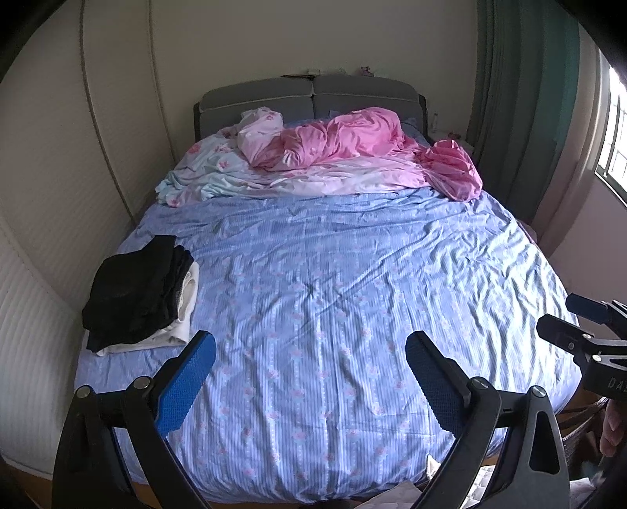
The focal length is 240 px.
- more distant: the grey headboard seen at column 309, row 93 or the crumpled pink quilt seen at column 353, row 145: the grey headboard
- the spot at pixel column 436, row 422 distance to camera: 358 mm
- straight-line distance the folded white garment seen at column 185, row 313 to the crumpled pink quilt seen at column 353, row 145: 856 mm
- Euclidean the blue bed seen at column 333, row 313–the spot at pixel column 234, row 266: 291 mm
